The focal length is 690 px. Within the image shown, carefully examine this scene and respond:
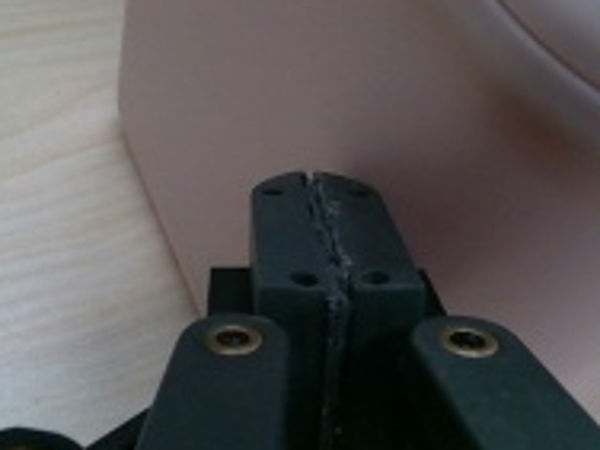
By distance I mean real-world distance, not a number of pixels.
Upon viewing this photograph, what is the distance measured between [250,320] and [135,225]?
13.0 cm

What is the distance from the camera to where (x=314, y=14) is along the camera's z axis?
0.313ft

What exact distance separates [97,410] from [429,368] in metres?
0.113

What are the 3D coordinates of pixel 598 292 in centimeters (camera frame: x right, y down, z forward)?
(3.6, 0.8, 8.8)

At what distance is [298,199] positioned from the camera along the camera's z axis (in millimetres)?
101

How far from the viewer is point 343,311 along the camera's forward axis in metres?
0.081

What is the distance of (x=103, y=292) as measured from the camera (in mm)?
181

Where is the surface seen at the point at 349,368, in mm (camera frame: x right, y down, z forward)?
(6, 17, 82)

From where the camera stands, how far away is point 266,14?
0.358 ft

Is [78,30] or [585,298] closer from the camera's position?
[585,298]

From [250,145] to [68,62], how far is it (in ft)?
0.401

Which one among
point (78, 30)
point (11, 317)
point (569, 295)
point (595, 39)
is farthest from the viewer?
point (78, 30)

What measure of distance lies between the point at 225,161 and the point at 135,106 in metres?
0.054

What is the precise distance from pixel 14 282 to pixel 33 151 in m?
0.047

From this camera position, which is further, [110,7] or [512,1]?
[110,7]

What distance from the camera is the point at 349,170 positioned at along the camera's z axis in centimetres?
10.3

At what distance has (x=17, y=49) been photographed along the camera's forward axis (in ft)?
0.744

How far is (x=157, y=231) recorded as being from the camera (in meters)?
0.198

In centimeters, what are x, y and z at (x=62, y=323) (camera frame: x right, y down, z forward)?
(-6.0, 2.5, 17.2)

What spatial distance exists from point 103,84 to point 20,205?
0.191ft

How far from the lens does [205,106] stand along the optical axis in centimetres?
15.5

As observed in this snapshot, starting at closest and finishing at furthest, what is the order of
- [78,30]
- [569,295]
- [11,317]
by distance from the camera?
1. [569,295]
2. [11,317]
3. [78,30]

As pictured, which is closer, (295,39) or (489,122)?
(489,122)
